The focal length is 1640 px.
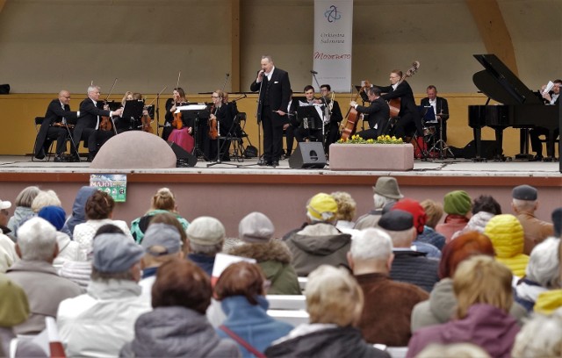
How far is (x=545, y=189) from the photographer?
59.9 feet

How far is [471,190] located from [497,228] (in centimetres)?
971

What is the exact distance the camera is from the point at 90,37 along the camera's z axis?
3561cm

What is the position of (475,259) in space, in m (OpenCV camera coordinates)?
(0.75, 0.31, 6.37)

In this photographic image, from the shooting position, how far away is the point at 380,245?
775 centimetres

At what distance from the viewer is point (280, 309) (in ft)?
27.5

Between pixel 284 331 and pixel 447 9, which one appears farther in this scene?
pixel 447 9

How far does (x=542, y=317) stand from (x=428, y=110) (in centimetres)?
2316

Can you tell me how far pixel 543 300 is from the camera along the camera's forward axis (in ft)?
22.3

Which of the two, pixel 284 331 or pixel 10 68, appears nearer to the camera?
pixel 284 331

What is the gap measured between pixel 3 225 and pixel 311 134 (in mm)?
14658

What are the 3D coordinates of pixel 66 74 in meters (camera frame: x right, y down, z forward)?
(-4.65, -2.27, 35.56)

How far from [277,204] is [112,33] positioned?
1688 cm

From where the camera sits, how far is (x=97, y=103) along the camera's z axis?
87.7 ft

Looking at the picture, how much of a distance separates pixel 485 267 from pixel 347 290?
21.6 inches

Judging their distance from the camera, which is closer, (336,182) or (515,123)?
(336,182)

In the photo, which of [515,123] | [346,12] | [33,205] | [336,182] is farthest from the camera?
[346,12]

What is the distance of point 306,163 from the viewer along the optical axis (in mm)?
21092

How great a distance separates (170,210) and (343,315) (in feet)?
24.0

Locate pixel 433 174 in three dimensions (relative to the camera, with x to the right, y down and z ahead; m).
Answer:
(1.76, -0.06, 18.94)

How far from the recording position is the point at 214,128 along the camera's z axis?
27.1m

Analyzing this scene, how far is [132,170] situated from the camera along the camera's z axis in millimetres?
19790

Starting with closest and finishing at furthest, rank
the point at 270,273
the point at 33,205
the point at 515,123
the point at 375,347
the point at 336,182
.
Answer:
1. the point at 375,347
2. the point at 270,273
3. the point at 33,205
4. the point at 336,182
5. the point at 515,123
